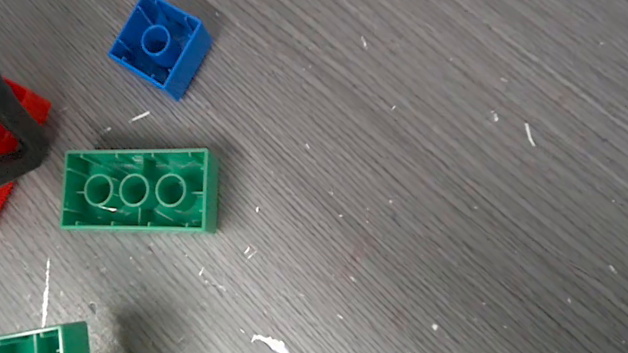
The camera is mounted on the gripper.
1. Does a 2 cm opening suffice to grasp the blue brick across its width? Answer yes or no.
no
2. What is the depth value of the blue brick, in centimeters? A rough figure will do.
24 cm
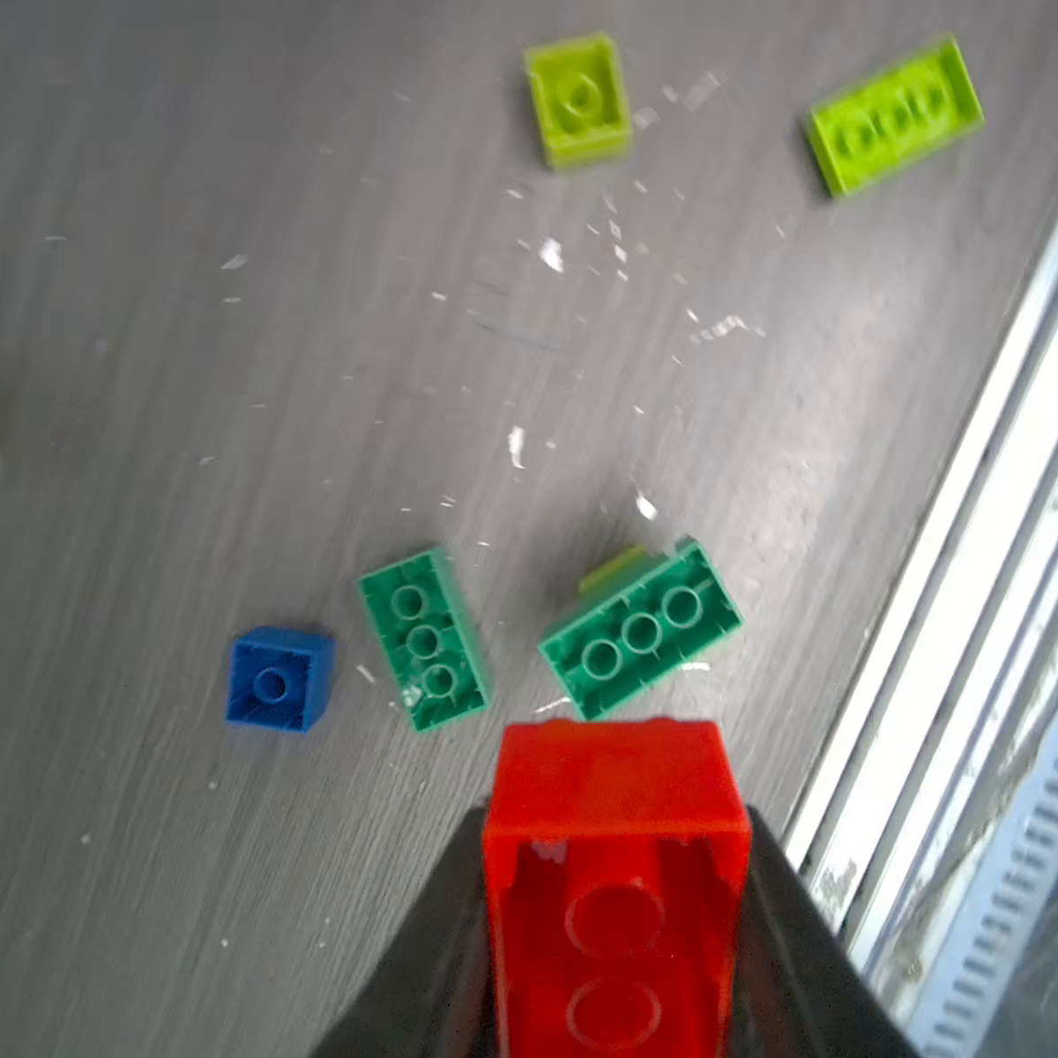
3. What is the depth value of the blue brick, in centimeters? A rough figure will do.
23 cm
